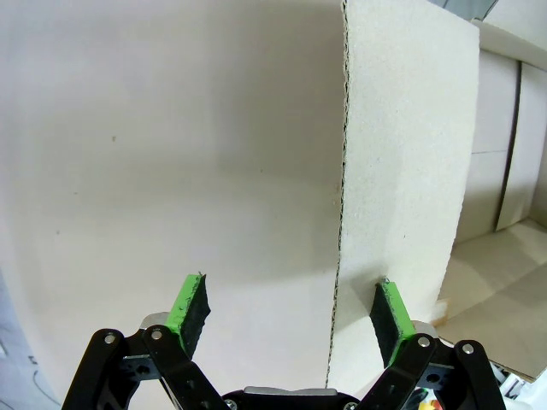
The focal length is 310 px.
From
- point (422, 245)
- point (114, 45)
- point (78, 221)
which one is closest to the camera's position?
point (422, 245)

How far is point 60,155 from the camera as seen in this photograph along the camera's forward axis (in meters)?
0.200

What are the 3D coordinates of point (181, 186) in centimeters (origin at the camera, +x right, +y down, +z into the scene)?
(-7.3, -1.8, 23.9)

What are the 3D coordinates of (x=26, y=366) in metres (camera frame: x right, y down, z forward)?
(-0.309, 0.196, 0.262)

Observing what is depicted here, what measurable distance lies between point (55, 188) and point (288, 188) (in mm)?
197

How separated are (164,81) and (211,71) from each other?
3.6 cm

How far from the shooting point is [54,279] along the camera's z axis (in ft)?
0.769

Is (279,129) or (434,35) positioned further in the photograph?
(279,129)

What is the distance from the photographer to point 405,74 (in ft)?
0.337

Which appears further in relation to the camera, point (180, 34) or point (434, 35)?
point (180, 34)

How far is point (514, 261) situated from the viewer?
0.953 feet

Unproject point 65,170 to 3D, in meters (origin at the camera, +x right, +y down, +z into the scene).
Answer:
(-0.164, -0.031, 0.206)

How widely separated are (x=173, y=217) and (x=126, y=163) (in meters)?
0.059

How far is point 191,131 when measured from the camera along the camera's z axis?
0.737 ft

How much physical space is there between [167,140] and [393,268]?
18.0 cm

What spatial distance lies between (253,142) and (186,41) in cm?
9.5

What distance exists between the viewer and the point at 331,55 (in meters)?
0.229

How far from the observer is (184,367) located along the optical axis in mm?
77

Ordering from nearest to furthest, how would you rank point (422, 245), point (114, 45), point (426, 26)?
point (426, 26)
point (422, 245)
point (114, 45)

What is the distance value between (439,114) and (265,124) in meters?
0.147

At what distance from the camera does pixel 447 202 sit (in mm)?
138

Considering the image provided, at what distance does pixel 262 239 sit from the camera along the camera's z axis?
277mm

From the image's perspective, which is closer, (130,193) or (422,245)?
(422,245)
